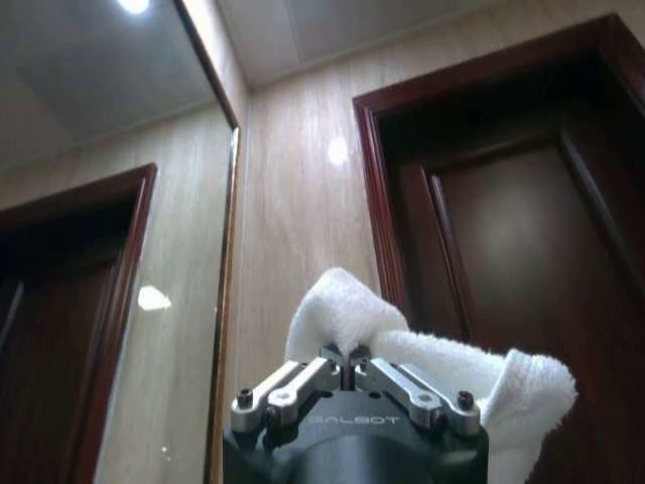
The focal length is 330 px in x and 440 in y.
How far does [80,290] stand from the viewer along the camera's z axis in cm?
117.8

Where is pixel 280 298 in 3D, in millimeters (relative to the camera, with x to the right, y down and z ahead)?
(-119, 110, 880)

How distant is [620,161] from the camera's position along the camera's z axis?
915 mm

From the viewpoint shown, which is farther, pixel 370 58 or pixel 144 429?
pixel 370 58

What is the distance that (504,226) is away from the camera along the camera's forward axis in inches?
36.22

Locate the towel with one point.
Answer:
(443, 365)

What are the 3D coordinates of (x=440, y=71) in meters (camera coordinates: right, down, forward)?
(0.376, -0.421, 1.051)

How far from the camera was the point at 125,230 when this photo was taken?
1210 mm

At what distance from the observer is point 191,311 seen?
36.12 inches

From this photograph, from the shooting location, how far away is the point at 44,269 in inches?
50.00

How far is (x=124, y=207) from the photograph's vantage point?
3.966ft

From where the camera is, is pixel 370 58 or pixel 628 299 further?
pixel 370 58

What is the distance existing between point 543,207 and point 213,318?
3.141 ft

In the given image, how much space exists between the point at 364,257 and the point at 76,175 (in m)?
1.21

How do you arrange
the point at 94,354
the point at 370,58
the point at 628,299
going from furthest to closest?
the point at 370,58 > the point at 94,354 > the point at 628,299

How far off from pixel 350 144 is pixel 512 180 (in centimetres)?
50.1

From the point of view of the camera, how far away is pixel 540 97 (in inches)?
41.26

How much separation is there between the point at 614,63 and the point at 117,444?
154.8cm
